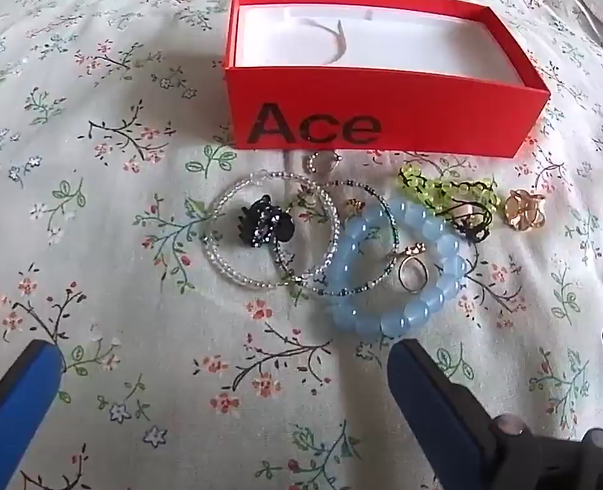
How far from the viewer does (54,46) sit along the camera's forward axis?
0.248 m

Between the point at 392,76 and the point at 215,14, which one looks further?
the point at 215,14

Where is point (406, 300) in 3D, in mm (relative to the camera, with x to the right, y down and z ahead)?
(48, 25, 173)

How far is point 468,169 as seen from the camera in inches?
8.31

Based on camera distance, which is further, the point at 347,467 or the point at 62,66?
the point at 62,66

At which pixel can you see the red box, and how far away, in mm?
(377, 115), 192 mm

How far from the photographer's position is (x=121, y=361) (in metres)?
0.150

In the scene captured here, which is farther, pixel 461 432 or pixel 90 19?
pixel 90 19

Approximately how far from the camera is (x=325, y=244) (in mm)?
191

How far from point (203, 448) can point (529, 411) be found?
14.5cm

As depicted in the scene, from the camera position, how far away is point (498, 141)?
0.208 meters

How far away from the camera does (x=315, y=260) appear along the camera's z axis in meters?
0.186

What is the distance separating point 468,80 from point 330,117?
0.075 metres

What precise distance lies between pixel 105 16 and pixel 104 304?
27.4 cm

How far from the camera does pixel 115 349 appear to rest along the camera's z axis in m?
0.153

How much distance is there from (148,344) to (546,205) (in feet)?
0.787

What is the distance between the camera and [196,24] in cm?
25.7

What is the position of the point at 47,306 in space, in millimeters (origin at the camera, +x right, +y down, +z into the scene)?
(-121, 31, 157)
